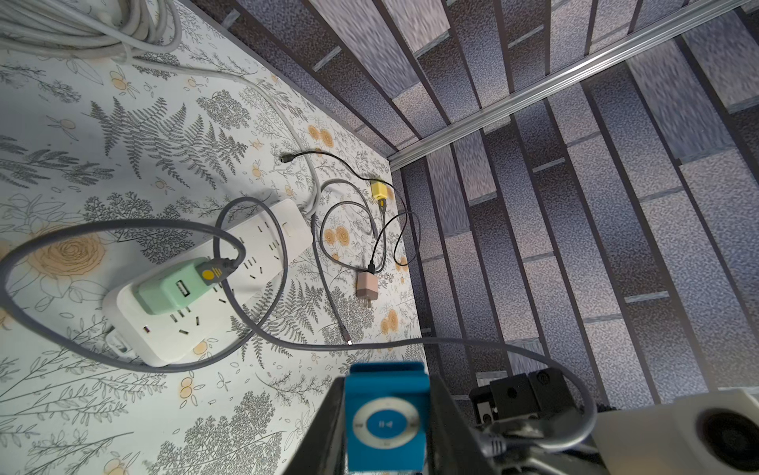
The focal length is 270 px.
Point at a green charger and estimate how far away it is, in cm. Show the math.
Pixel: (172, 289)
Endpoints: (175, 264), (195, 299)
Apparent size = √((195 - 175)² + (299 - 264)²) = 40 px
Real size ≈ 3.0 cm
Depth = focal length · real size / apparent size = 270 · 3.0 / 40 = 20.2 cm
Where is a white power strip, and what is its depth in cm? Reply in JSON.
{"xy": [162, 337], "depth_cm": 22.1}
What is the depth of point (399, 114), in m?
0.710
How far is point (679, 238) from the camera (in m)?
0.535
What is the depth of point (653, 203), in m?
0.562
